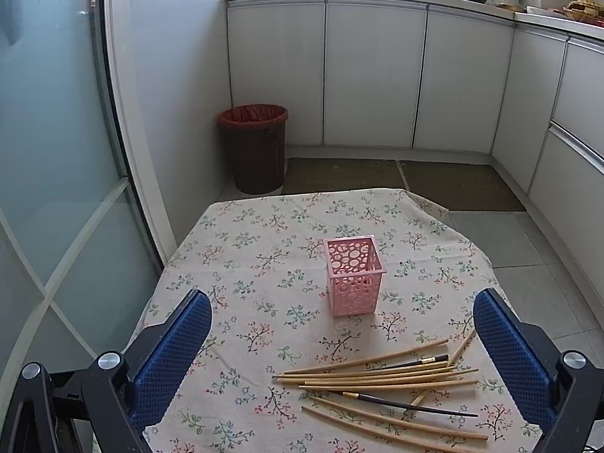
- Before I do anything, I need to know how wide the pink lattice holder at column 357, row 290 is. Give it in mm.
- 75 millimetres
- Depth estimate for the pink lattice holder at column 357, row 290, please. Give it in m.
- 0.446 metres
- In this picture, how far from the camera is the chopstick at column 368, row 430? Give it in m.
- 0.322 metres
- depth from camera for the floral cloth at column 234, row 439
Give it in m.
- 0.298 metres
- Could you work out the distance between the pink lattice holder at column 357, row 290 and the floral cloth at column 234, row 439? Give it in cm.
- 26.7 centimetres
